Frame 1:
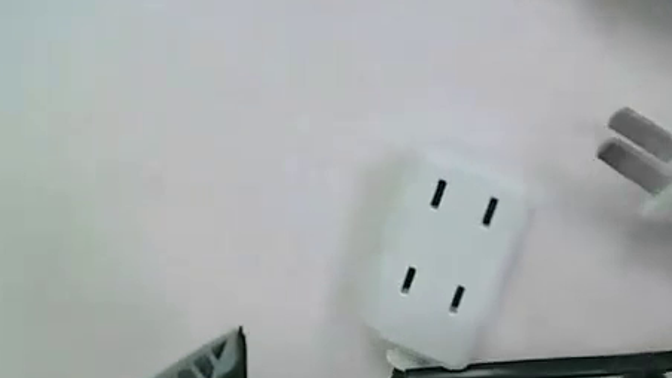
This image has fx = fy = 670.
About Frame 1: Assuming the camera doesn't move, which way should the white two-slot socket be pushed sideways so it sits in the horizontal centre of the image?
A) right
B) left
B

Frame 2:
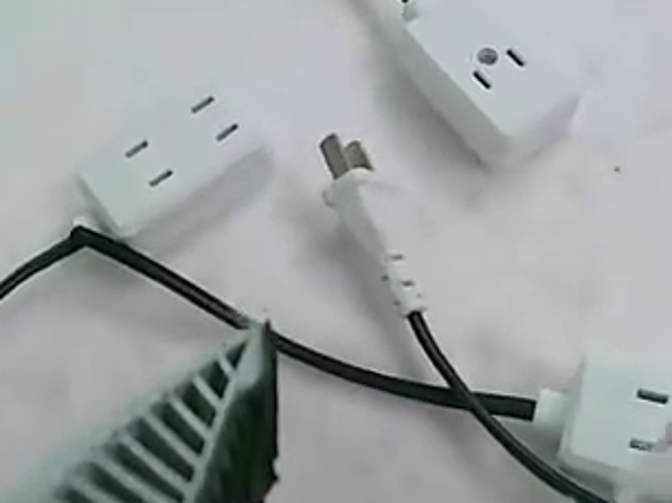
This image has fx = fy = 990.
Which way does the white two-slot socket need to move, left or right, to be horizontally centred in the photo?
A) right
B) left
A

